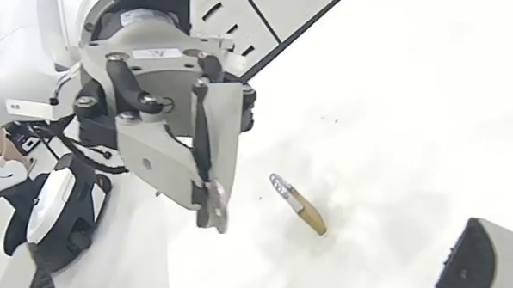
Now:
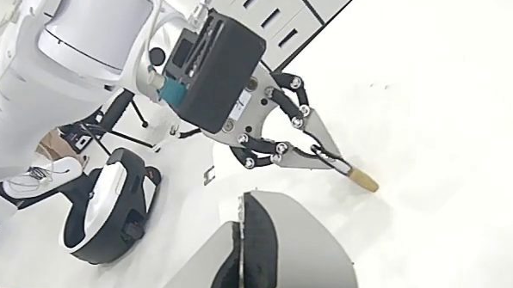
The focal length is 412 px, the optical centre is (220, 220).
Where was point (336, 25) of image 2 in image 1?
[293, 49]
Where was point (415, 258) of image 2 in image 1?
out of view
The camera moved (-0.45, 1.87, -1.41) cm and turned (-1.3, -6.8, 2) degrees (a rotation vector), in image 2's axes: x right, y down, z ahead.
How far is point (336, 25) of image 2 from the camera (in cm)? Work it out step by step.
Same point in image 1: (293, 49)
Lens distortion: small
Without the rotation = (293, 49) rotated by (1.3, 6.8, -2) degrees = (339, 30)
Parallax in y = 30 - 25 = 5 px, too small to triangulate
Depth by eye ≈ 57.4 cm
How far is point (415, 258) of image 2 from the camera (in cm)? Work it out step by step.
Same point in image 1: out of view, so can't triangulate
Depth by eye ≈ 29.8 cm
